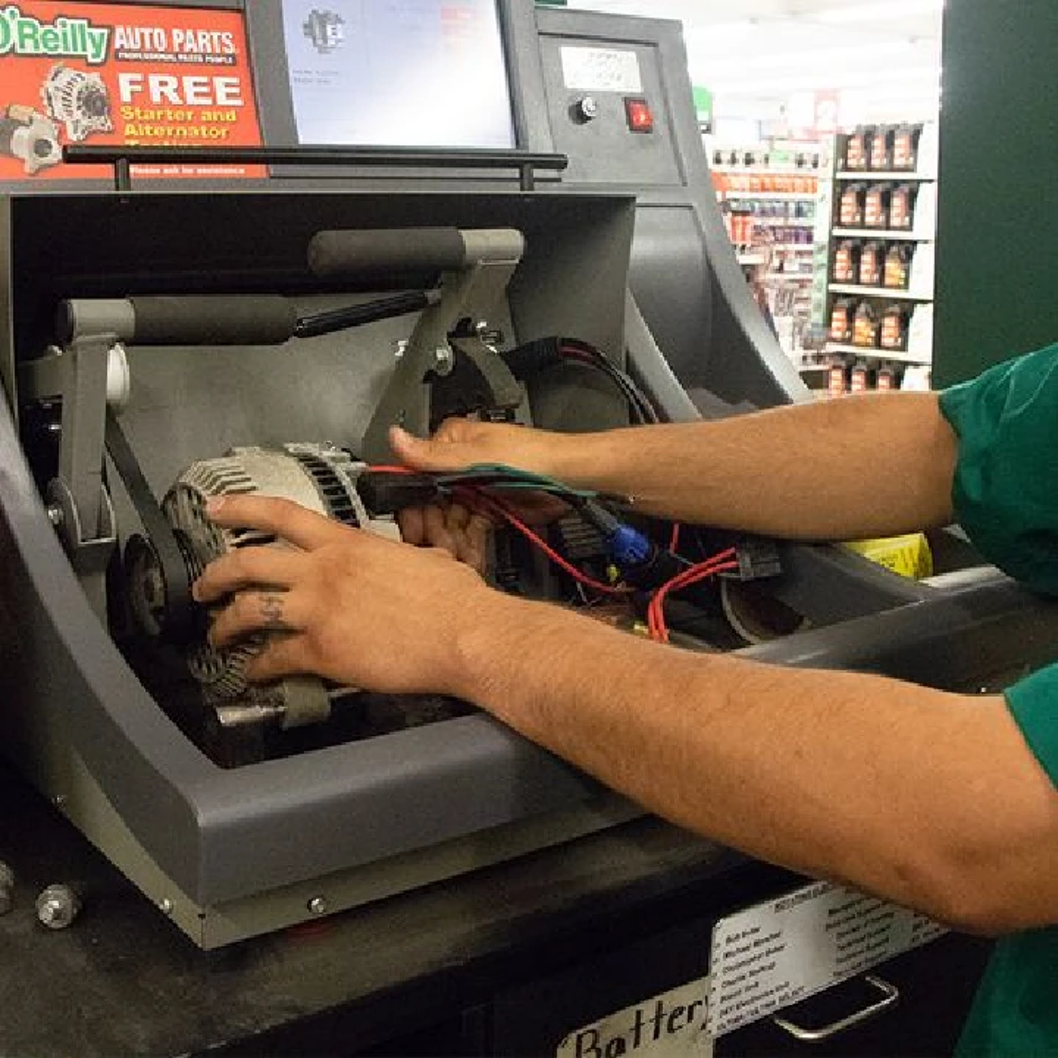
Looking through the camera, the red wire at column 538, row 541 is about 147 cm away.
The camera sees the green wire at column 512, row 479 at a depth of 140 cm.
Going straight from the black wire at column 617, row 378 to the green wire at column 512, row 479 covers 17 cm.
